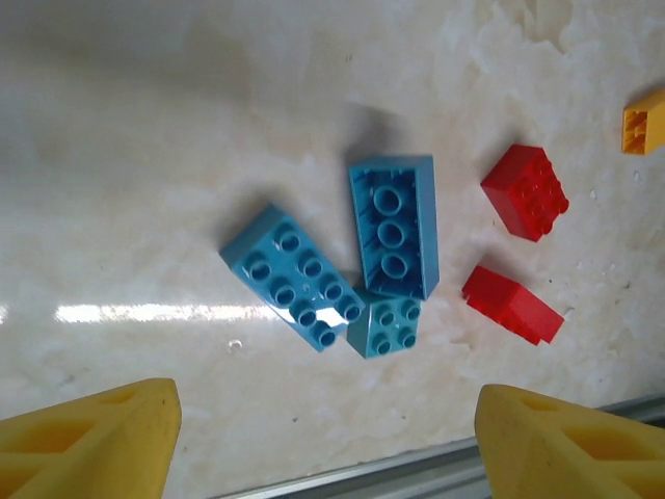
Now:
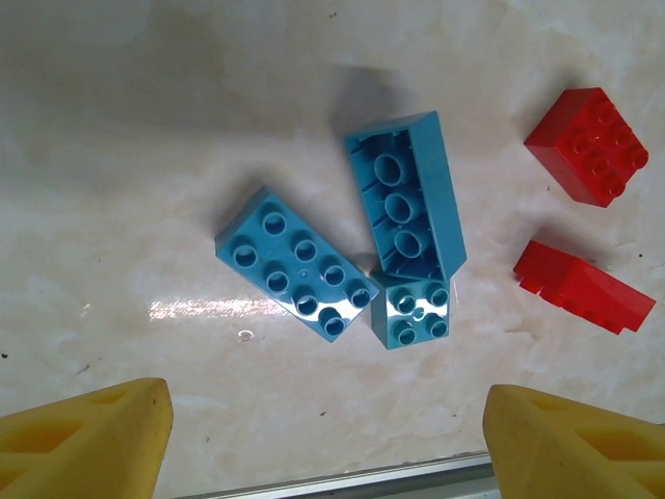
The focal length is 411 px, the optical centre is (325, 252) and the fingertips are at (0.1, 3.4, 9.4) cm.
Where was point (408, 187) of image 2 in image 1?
[402, 217]
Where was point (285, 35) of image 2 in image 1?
[307, 70]
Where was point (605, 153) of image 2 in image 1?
[541, 199]
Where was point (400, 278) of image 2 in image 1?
[380, 294]
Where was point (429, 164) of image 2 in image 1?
[425, 200]
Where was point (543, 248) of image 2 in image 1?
[487, 273]
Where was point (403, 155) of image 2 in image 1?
[405, 190]
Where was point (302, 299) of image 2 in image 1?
[303, 313]
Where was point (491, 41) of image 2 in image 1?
[466, 98]
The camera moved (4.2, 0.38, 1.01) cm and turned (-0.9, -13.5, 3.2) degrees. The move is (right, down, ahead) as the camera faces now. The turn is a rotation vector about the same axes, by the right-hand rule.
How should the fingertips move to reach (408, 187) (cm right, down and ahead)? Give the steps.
In image 1: (402, 217)
Lens distortion: small
Corrected for the turn = (402, 217) rotated by (0.9, 13.5, -3.2) degrees = (507, 200)
Shift in x = 507 - 408 = 99 px
Pixels from centre = 507 - 325 = 182 px
Depth = (focal length × move right - pixels from centre × move ahead) / shift = (411 × 4.2 - 182 × 1.01) / 99 = (1726.2 - 183.82) / 99 = 1542.38 / 99 = 15.6 cm
Right of the camera = (x - centre x) × depth / focal length = (408 - 325) × 15.6 / 411 = 3.2 cm
Down from the camera = (y - centre y) × depth / focal length = (187 - 252) × 15.6 / 411 = -2.5 cm
From the fingertips = (right, down, depth) - fingertips = (3.2, -2.5, 15.6) - (0.1, 3.4, 9.4) = (3.1, -5.9, 6.2) cm
Is that point where the fingertips would close? no
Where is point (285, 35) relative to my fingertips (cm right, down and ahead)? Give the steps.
In image 1: (307, 70)
Lens distortion: small
Corrected for the turn = (307, 70) rotated by (0.9, 13.5, -3.2) degrees = (394, 58)
Shift in x = 394 - 285 = 109 px
Pixels from centre = 394 - 325 = 69 px
Depth = (focal length × move right - pixels from centre × move ahead) / shift = (411 × 4.2 - 69 × 1.01) / 109 = (1726.2 - 69.69) / 109 = 1656.51 / 109 = 15.2 cm
Right of the camera = (x - centre x) × depth / focal length = (285 - 325) × 15.2 / 411 = -1.5 cm
Down from the camera = (y - centre y) × depth / focal length = (35 - 252) × 15.2 / 411 = -8.0 cm
From the fingertips = (right, down, depth) - fingertips = (-1.5, -8.0, 15.2) - (0.1, 3.4, 9.4) = (-1.6, -11.4, 5.8) cm
Is that point where the fingertips would close? no
